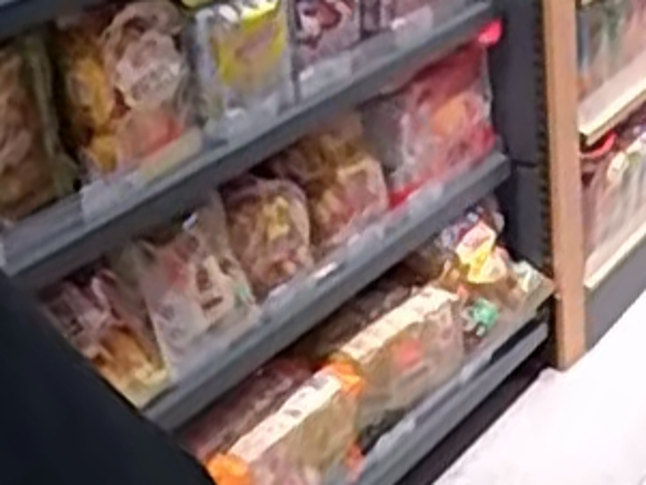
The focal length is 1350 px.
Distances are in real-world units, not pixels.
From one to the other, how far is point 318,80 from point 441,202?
41.1 centimetres

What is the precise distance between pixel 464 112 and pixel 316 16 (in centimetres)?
39.8

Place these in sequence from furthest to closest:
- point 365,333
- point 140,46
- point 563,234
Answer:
point 563,234 > point 365,333 > point 140,46

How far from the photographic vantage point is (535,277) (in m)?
2.190

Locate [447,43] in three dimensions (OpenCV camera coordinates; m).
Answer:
(0.181, -0.289, 1.973)

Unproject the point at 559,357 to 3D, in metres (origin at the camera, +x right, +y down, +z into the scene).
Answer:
(0.404, 0.196, 2.292)

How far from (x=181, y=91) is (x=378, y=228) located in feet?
1.554

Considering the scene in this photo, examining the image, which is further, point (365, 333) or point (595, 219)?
point (595, 219)

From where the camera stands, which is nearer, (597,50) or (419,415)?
(419,415)

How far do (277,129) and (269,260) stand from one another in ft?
0.577

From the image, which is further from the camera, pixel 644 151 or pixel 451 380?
pixel 644 151

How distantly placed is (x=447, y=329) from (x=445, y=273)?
9.0 cm

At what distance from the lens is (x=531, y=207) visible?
7.192 ft

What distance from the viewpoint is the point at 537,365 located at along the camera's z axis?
2348mm

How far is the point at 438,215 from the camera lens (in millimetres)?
2064

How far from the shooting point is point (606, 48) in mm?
2271

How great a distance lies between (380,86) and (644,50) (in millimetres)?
613

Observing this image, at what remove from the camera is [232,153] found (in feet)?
5.483

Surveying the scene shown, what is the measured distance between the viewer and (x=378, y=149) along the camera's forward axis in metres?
1.976

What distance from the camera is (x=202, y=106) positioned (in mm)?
1607

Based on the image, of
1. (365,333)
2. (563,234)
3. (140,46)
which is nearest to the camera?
(140,46)

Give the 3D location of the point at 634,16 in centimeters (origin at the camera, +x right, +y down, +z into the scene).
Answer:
(53.9, -39.2, 234.7)

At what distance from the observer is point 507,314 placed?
2101mm
